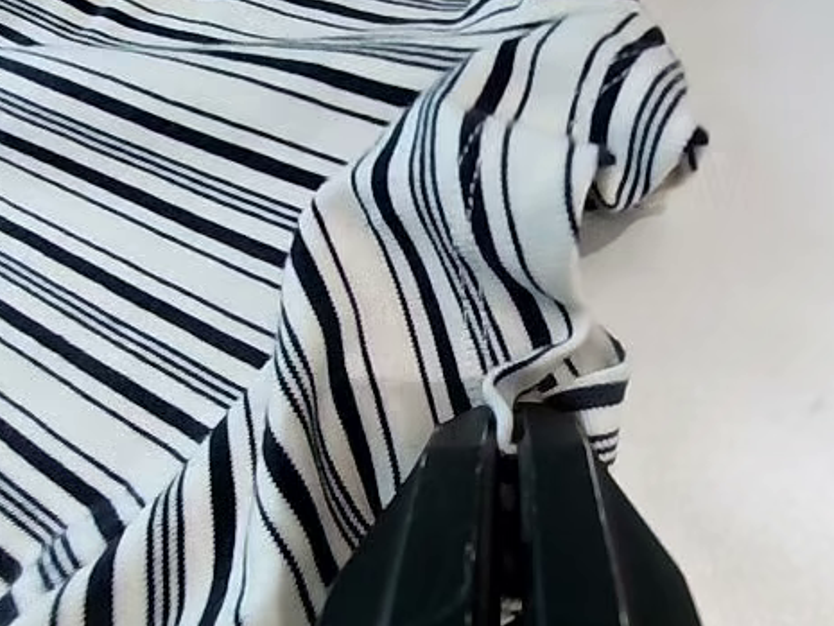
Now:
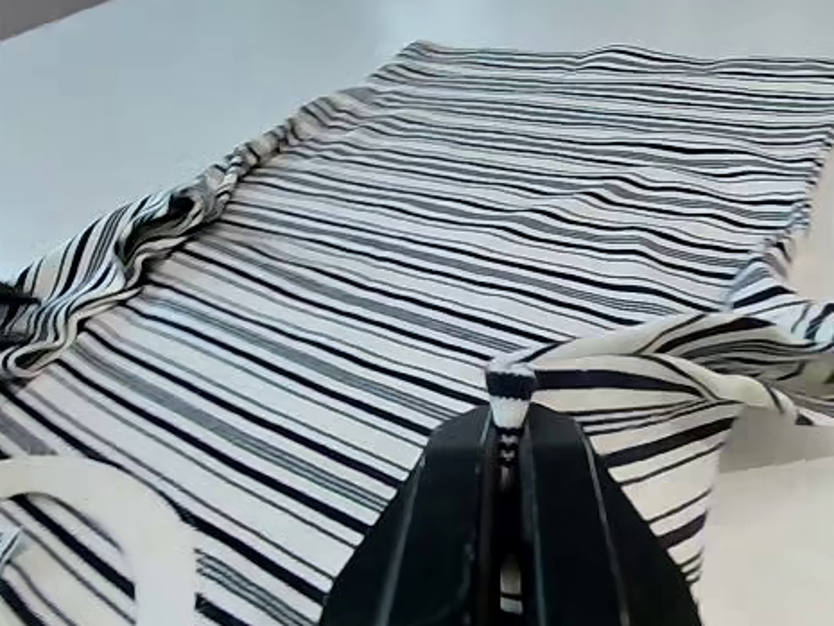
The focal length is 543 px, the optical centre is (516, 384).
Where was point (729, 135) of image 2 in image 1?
out of view
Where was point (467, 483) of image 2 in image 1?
on the gripper
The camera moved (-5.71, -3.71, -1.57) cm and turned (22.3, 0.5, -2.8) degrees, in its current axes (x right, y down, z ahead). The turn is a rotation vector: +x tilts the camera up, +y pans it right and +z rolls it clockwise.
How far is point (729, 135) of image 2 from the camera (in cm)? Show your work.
Match in image 1: out of view, so can't triangulate
Estimated depth ≈ 26.6 cm
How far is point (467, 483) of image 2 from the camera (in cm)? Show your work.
Match in image 1: it moves with the camera, so can't triangulate
Estimated depth ≈ 7.2 cm
